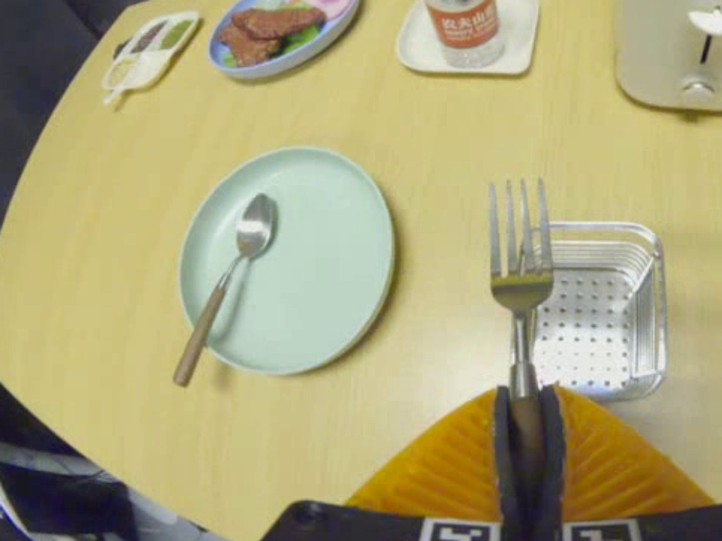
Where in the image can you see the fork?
(520, 263)

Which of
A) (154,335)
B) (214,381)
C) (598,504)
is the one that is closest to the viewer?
(598,504)

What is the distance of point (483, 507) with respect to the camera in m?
0.083

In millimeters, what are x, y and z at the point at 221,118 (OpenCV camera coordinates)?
(-169, -181, 509)

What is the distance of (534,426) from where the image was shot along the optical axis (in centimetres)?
11.7

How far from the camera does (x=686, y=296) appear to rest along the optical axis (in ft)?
0.879

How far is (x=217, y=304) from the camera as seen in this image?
0.384 meters

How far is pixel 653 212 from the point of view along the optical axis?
295 mm

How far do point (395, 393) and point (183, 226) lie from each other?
0.932 ft

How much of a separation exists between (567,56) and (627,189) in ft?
0.547

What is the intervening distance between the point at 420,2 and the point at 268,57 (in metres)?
0.186

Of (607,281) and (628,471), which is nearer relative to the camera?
(628,471)

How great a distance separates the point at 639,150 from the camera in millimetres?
314

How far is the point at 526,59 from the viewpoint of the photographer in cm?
36.7

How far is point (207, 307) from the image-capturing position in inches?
15.00

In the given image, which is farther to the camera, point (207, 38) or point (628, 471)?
point (207, 38)

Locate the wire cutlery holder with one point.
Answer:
(631, 353)

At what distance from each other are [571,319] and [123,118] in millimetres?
636

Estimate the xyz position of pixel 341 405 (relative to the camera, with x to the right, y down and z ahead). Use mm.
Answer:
(-21, 114, 344)
